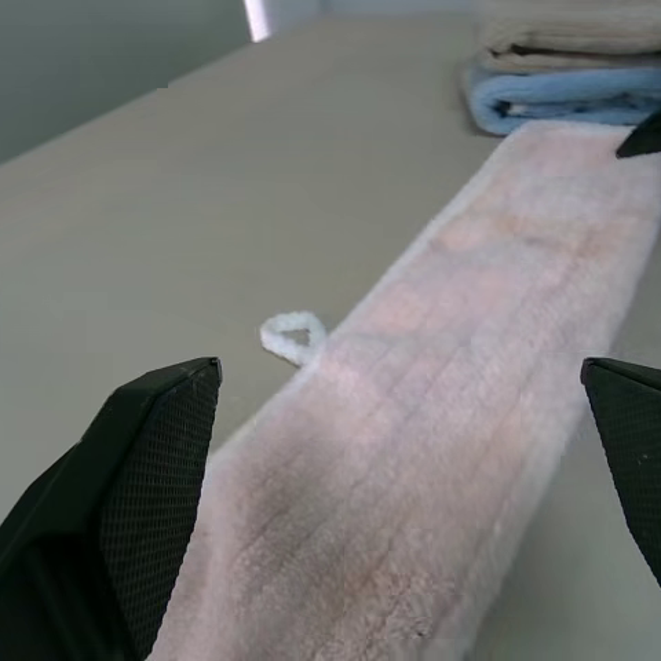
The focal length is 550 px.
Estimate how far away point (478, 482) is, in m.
0.177
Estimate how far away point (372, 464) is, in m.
0.187
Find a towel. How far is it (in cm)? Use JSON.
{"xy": [364, 512], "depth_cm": 17.4}
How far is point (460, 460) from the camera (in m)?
0.184
